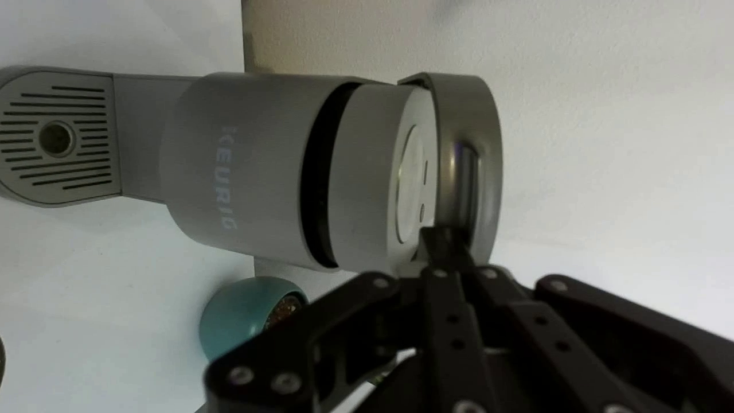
**Question:** Which sits further from the lens, pixel [492, 371] or pixel [288, 131]?
**Answer:** Pixel [288, 131]

**Question:** Which has the larger distance to the camera, pixel [90, 114] or pixel [337, 84]?
**Answer:** Pixel [90, 114]

**Question:** Need depth of pixel [265, 100] from the camera.
**Answer:** Roughly 22.3 centimeters

**Question:** What's the distance from my viewpoint to pixel [278, 303]?
**Answer:** Roughly 56.3 centimeters

**Question:** Camera-to-pixel [497, 25] range?
**Answer:** Roughly 66.4 centimeters

